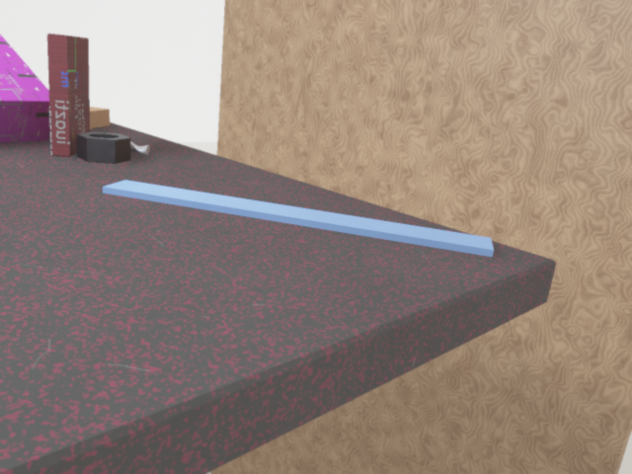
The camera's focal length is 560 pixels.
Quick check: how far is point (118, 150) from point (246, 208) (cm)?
18.0 cm

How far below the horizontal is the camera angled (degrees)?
17°

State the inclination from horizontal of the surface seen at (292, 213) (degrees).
2°

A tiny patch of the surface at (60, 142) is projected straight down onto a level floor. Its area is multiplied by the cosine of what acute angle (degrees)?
90°

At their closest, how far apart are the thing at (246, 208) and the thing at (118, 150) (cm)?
8.3 cm

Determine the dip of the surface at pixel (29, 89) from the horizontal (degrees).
28°

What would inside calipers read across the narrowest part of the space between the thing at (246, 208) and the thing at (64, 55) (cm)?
11.2 cm

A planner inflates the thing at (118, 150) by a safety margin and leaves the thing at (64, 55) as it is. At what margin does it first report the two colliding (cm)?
0.5 cm

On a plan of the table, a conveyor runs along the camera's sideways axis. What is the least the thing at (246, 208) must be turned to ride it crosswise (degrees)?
78°

